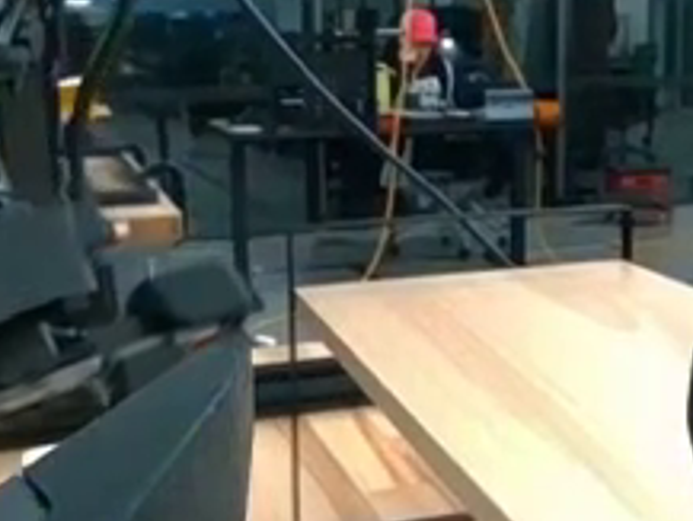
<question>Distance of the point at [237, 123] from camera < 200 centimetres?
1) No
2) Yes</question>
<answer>1)</answer>
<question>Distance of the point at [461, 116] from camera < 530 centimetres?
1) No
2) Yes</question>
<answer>2)</answer>
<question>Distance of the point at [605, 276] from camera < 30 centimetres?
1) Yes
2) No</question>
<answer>2)</answer>
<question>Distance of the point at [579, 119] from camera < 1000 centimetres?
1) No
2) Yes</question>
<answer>2)</answer>
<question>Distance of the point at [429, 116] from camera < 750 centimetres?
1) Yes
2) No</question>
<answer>1)</answer>
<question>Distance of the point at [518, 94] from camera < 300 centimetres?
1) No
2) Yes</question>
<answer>1)</answer>
